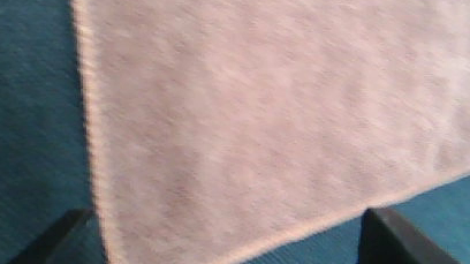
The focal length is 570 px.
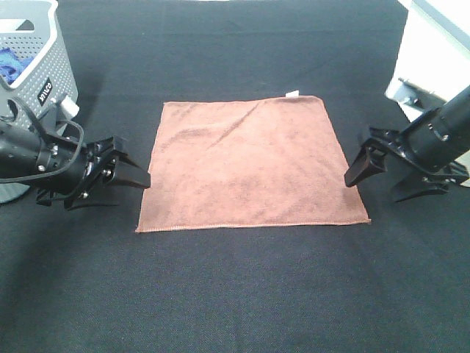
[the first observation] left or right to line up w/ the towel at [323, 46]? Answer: right
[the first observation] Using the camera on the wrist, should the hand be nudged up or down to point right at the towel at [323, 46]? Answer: up
